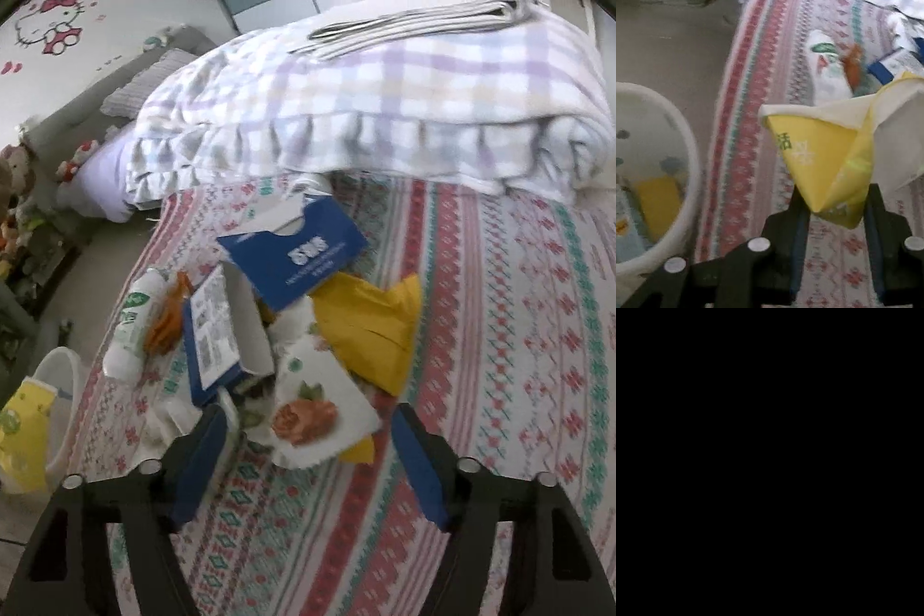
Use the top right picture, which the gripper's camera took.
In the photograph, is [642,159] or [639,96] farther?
[642,159]

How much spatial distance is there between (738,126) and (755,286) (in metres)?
0.189

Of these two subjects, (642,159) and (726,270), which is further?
(642,159)

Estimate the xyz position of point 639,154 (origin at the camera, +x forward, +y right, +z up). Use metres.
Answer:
(0.346, -0.178, -0.004)

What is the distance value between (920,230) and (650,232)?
1.029 ft

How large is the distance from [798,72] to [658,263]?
0.234m

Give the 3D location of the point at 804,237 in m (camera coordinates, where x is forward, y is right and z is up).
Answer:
(0.090, 0.011, -0.028)

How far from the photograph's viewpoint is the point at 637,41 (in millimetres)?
693

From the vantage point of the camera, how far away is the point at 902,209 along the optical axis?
9.07 inches

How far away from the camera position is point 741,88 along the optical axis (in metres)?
0.271

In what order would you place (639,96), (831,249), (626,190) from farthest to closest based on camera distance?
(626,190) → (639,96) → (831,249)

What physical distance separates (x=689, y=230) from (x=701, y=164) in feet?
0.194

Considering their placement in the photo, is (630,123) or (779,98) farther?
(630,123)

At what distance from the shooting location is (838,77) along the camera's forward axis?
0.823 feet

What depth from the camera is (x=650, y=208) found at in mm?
347

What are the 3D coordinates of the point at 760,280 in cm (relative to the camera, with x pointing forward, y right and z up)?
(7.4, -0.4, -3.6)

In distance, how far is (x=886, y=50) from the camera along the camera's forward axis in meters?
0.350

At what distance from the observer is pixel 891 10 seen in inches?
14.53

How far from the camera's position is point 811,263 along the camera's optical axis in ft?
0.649

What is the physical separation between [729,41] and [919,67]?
1.981 ft

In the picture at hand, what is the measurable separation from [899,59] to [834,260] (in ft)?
0.774

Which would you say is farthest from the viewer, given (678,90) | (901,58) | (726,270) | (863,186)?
(678,90)

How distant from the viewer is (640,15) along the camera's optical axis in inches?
29.51
